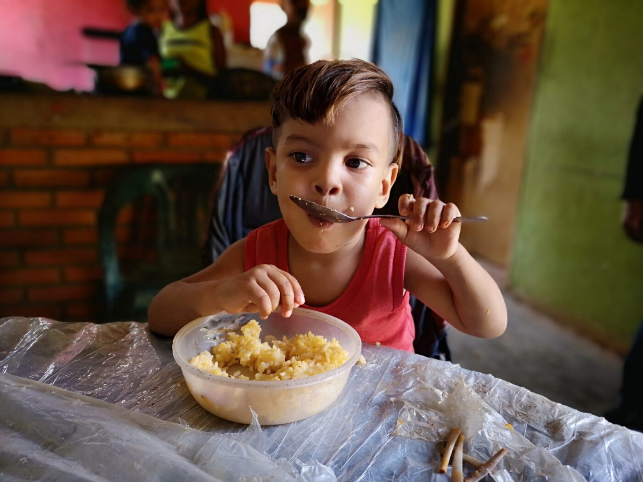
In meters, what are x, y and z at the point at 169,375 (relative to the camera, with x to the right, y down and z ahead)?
(-0.28, 0.25, 0.88)

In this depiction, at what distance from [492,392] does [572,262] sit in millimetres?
2545

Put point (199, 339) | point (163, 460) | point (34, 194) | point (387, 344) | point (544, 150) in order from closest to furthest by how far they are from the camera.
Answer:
point (163, 460), point (199, 339), point (387, 344), point (34, 194), point (544, 150)

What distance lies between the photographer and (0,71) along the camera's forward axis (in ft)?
7.98

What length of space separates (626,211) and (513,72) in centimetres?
163

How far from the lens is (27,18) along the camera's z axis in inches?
96.4

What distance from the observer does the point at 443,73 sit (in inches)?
164

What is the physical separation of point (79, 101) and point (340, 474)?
103 inches

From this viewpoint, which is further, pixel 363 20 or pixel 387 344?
pixel 363 20

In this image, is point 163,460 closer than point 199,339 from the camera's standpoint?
Yes

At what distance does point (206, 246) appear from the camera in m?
1.52

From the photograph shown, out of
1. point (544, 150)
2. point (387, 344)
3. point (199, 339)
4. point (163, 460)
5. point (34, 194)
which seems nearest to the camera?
point (163, 460)

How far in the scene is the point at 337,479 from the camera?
0.63 m

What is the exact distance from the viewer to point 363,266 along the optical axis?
1.15m

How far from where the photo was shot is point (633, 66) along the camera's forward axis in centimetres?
255

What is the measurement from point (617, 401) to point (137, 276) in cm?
247

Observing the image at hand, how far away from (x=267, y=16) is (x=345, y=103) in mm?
2278

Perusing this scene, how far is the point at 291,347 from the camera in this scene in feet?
2.99

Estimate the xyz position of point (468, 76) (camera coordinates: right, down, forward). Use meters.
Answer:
(1.27, -1.42, 4.13)

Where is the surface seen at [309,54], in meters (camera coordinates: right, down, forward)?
(-0.08, -1.22, 3.13)

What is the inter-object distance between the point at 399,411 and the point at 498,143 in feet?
11.9

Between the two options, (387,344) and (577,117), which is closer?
(387,344)

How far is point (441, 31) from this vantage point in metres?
4.07
